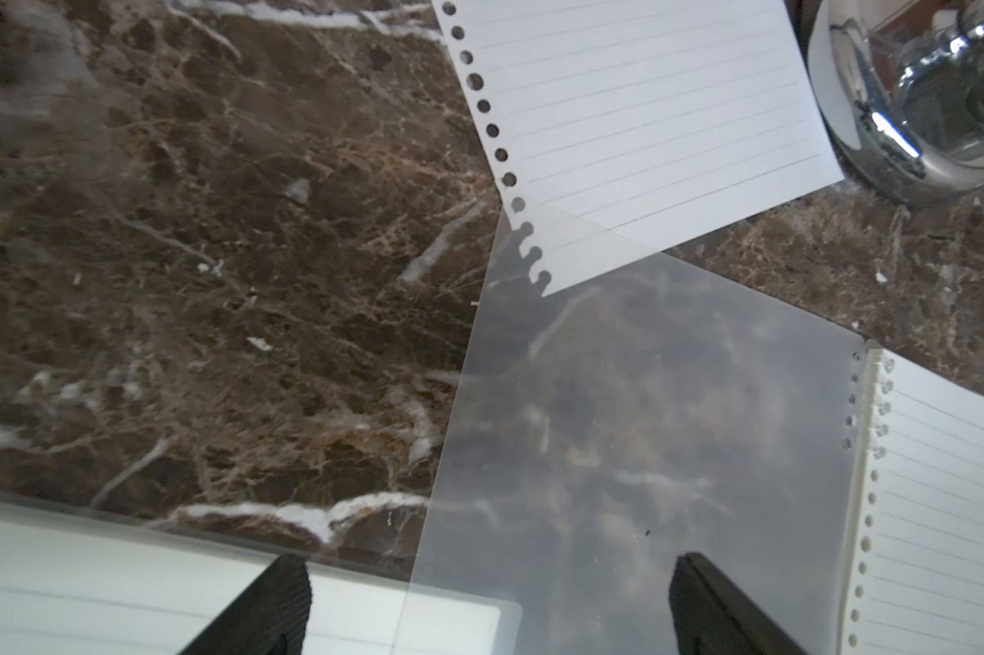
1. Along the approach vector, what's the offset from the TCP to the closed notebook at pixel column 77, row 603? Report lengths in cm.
About 1.1 cm, forward only.
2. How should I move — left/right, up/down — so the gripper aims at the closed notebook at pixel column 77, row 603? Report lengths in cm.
Approximately 11.2 cm left and 2.6 cm down.
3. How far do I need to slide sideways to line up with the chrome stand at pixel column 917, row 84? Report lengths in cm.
Just about 21.7 cm right.
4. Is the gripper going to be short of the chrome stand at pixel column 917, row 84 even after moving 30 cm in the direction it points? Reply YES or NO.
NO
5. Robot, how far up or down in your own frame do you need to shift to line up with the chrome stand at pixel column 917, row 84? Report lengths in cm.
It's 9.6 cm up.
